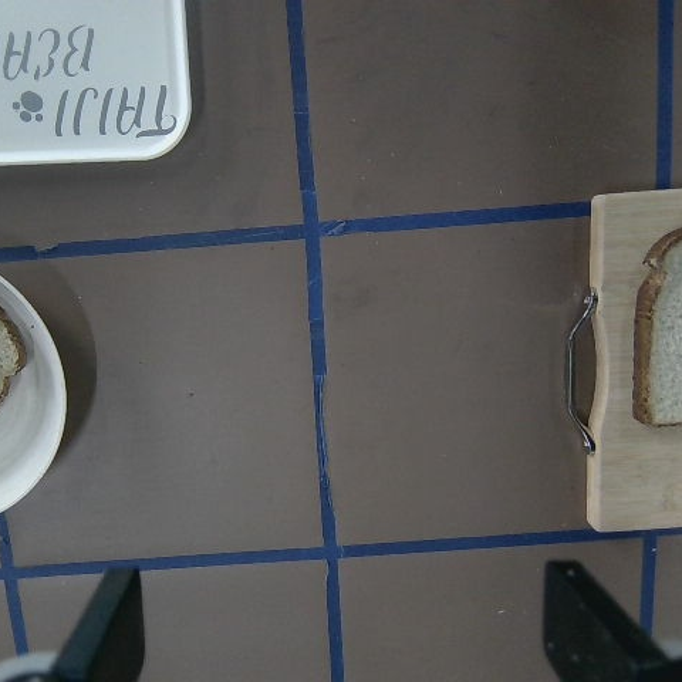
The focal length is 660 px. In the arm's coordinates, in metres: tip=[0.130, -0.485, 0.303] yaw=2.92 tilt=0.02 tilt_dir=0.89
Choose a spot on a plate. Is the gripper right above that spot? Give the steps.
Plate: at (10, 453)
Where the gripper would land: (312, 364)
Gap right in the image: about -0.218 m
Gap up in the image: about -0.060 m
Image right, in the arm's axes = (cos(yaw), sin(yaw)) = (cos(2.92), sin(2.92)) = (-0.976, 0.220)
Image up, in the arm's axes = (-sin(yaw), cos(yaw)) = (-0.220, -0.976)
Move = gap right * image right + gap up * image up = -0.218 * (-0.976, 0.220) + (-0.060) * (-0.220, -0.976) = (0.226, 0.011) m
New position = tip + move = (0.130, -0.485) + (0.226, 0.011) = (0.356, -0.474) m
Length of the move = sqrt(0.226^2 + 0.011^2) = 0.226 m
Lined up (within 0.02 m)? 0.226 >= 0.02, so no
